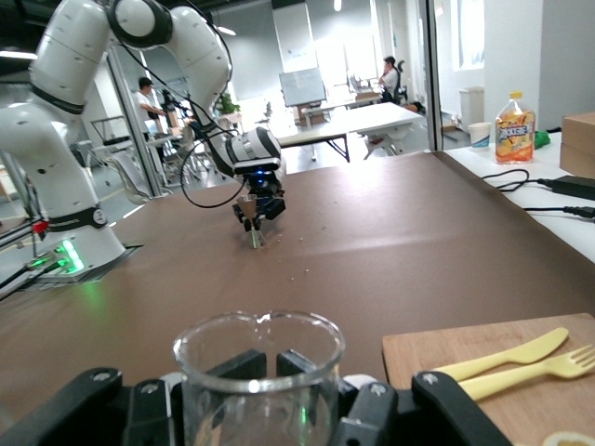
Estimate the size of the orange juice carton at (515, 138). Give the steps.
Physical span ≈ 16.9 cm
Edge pixels: (515, 101), (515, 161)
Apparent span = 161 - 101 = 60 px
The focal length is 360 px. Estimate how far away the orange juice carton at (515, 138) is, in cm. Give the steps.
Depth = focal length · physical span / apparent span = 360 · 16.9 / 60 = 101.4 cm
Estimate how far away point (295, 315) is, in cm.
14.8
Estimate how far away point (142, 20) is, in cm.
72.3
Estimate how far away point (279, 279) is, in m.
0.667
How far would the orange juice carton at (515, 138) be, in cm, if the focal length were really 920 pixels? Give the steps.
Depth = focal length · physical span / apparent span = 920 · 16.9 / 60 = 259.1 cm
